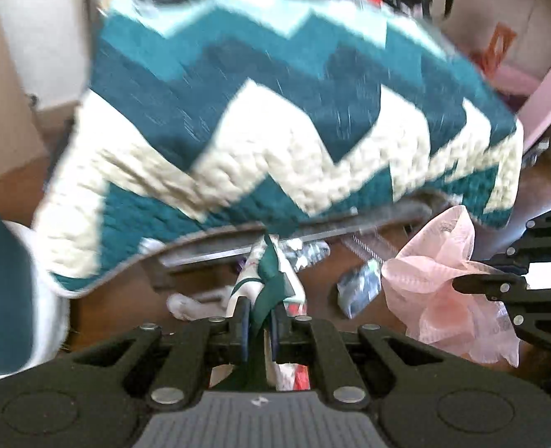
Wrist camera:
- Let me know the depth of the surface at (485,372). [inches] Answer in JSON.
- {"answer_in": 2.3}
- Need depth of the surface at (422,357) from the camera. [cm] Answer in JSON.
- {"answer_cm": 7.5}
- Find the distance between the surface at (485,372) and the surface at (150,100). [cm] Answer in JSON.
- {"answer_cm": 27.0}
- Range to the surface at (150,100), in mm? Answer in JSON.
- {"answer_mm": 228}
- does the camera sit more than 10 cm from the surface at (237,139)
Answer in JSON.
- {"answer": true}
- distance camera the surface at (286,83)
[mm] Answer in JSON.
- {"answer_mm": 271}
